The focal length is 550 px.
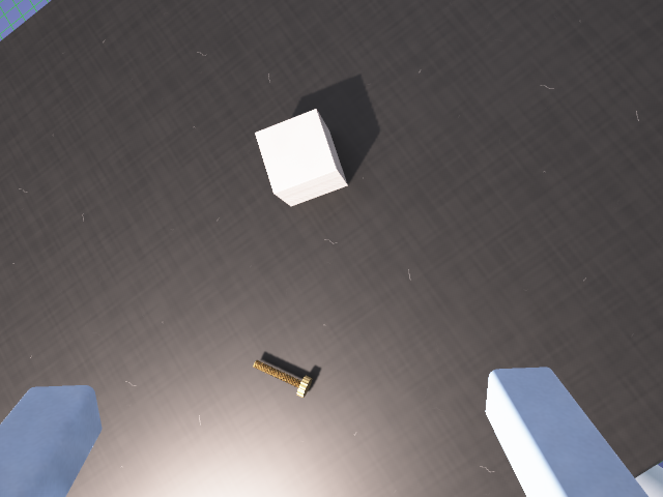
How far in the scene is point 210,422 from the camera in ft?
1.287

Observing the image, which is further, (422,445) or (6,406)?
(6,406)

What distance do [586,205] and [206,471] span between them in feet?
1.047

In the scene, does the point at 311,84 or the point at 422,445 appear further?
the point at 311,84

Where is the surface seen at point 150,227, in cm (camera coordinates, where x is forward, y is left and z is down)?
(42.0, 13.9, -1.6)

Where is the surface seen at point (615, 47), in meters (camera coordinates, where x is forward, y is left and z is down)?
(0.370, -0.193, -0.136)

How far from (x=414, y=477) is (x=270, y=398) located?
0.111m

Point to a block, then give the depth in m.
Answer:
(300, 158), 0.357 m

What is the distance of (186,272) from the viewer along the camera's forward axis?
0.410m

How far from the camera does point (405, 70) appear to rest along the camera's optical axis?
0.397 meters

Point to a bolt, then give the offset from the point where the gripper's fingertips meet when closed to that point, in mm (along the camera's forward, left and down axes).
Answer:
(286, 378), offset (273, 24, 61)

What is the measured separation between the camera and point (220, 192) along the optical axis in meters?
0.413

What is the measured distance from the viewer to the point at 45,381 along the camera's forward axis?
0.421 m

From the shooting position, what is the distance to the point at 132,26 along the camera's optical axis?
1.460ft

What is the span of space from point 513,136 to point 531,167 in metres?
0.025

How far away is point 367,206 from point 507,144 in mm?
105

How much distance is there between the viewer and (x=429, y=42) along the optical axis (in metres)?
0.396

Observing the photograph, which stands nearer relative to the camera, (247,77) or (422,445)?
(422,445)

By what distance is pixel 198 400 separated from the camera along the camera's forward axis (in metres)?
0.396
